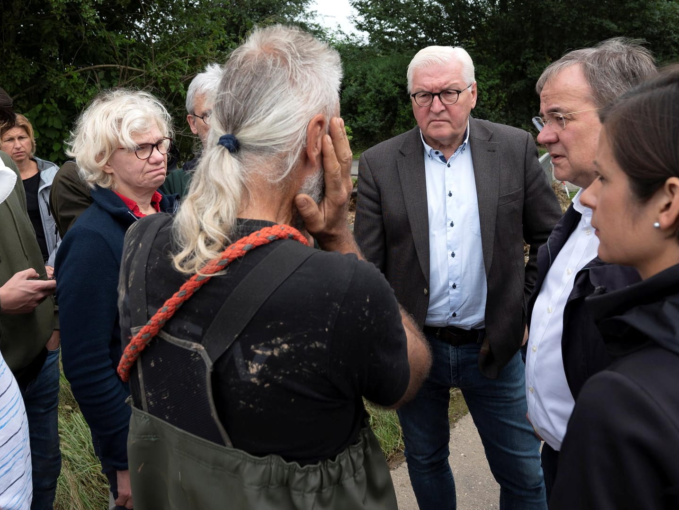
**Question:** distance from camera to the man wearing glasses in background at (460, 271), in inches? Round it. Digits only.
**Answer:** 79

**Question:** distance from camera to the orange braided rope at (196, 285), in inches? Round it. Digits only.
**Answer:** 45

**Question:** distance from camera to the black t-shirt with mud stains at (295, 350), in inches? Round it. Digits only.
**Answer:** 44

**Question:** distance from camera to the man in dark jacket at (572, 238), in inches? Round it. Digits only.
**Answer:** 64

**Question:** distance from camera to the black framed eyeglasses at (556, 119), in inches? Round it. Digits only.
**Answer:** 66

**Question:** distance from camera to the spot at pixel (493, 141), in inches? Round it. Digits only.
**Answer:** 81

